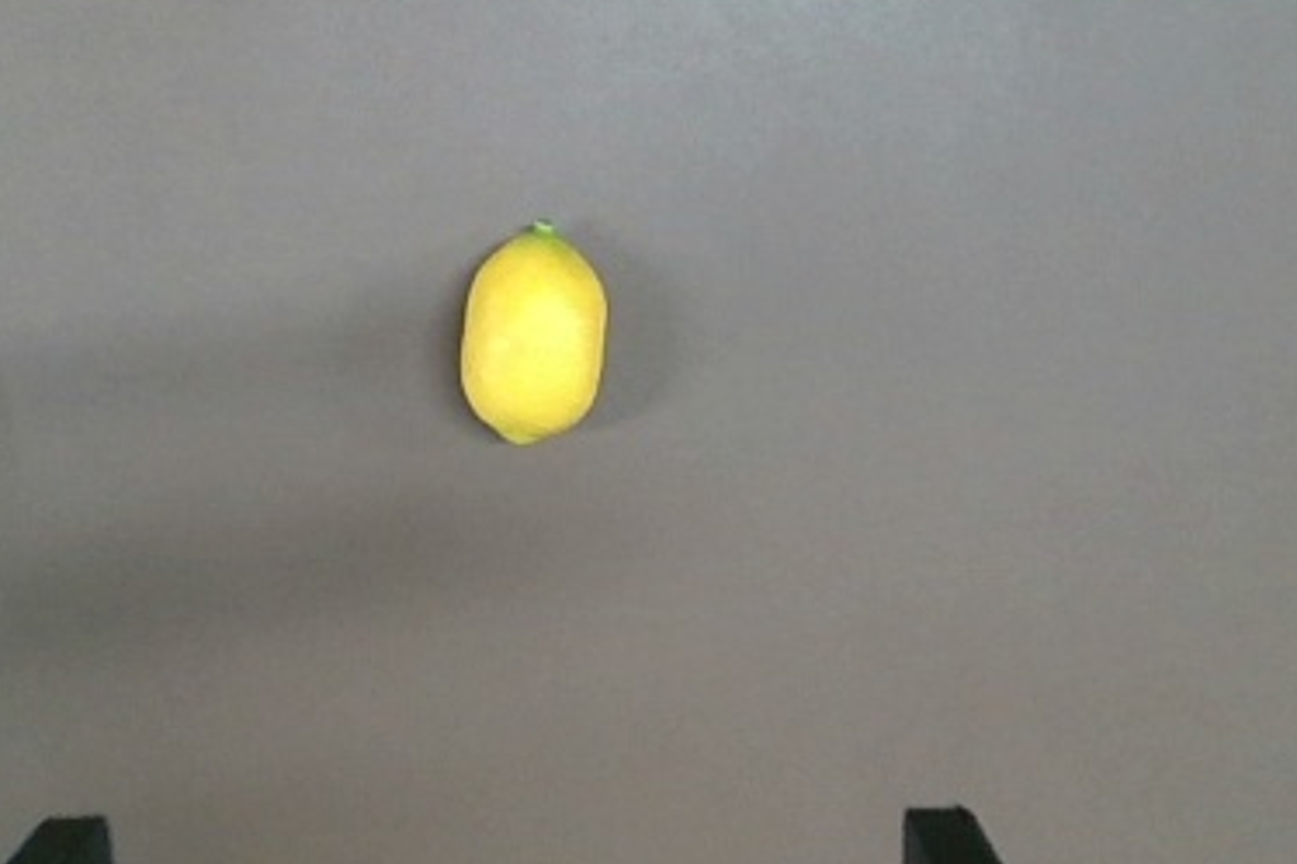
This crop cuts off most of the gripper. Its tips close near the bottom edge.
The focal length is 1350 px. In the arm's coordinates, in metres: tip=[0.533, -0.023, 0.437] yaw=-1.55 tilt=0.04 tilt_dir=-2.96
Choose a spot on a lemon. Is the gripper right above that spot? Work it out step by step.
Lemon: at (535, 320)
Going straight down, the gripper lands at: (559, 340)
Offset right in the image ≈ -0.010 m
Offset up in the image ≈ 0.008 m
Image right, in the arm's axes = (cos(yaw), sin(yaw)) = (cos(-1.55), sin(-1.55)) = (0.021, -1.000)
Image up, in the arm's axes = (-sin(yaw), cos(yaw)) = (1.000, 0.021)
Move = offset right × image right + offset up × image up = -0.010 × (0.021, -1.000) + 0.008 × (1.000, 0.021) = (0.008, 0.010) m
Target = tip + move = (0.533, -0.023) + (0.008, 0.010) = (0.541, -0.013) m
Distance to move = √(0.008² + 0.010²) = 0.013 m
Lined up (within 0.02 m)? 0.013 < 0.02, so yes
